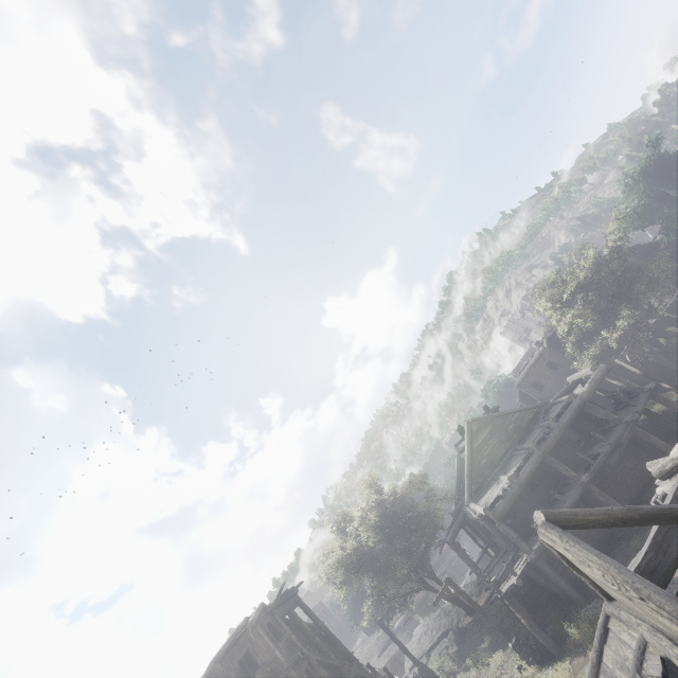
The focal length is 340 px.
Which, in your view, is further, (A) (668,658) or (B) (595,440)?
(B) (595,440)

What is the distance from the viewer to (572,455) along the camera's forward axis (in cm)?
2048

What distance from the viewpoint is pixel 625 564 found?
1561 cm

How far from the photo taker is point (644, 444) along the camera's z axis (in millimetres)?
19734

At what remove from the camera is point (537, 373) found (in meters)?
30.2

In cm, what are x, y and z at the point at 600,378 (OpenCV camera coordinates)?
(1555, 237, 2019)

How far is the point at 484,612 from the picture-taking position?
16.6m

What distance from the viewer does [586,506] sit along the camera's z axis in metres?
18.8

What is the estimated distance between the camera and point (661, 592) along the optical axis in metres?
5.57

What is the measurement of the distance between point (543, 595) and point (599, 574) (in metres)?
17.4

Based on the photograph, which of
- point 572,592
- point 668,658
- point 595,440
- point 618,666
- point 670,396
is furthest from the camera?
point 670,396

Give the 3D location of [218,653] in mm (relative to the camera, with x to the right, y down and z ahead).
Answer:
(-6096, 15925, 17188)

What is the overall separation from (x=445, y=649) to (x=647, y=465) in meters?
23.7

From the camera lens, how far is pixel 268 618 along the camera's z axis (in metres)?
18.8

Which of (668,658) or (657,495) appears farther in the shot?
(657,495)

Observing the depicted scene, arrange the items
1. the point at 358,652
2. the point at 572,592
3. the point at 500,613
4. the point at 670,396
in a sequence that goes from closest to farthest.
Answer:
1. the point at 572,592
2. the point at 500,613
3. the point at 670,396
4. the point at 358,652

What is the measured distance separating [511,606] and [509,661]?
14.7 ft

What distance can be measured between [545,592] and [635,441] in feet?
33.5

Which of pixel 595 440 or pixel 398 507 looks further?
pixel 398 507

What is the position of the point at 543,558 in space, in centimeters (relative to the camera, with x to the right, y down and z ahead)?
(1099, 1178, 1817)

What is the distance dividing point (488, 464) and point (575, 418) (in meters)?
6.19

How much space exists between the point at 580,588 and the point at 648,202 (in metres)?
35.5

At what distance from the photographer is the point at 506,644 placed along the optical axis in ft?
62.6
